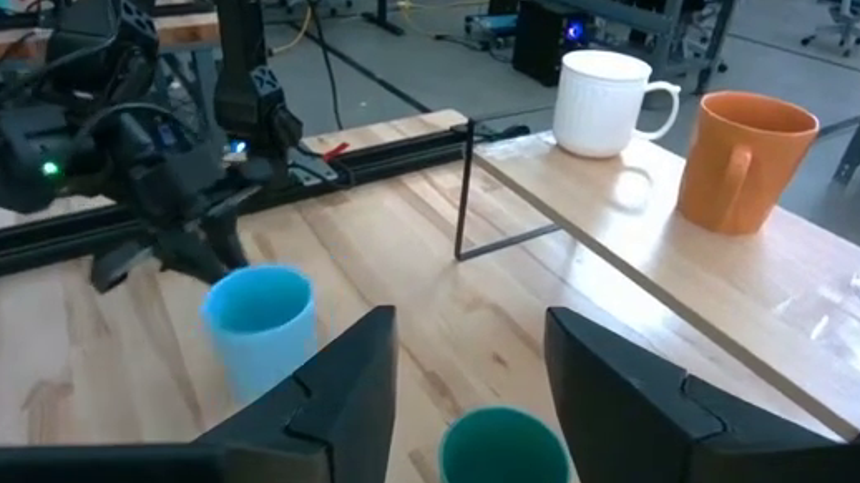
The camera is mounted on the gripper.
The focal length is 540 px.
[request] how far away is the orange mug from the gripper's fingertips in x, y and z? use inches and camera axes x right, y up, z backward, measuring from the fingertips.
[reply] (8.9, 3.8, -11.1)
[request] The green cup's position minus the fingertip position, in camera axes x right, y up, z backward, units of inches: what is it?
[reply] (1.5, -5.1, -9.8)
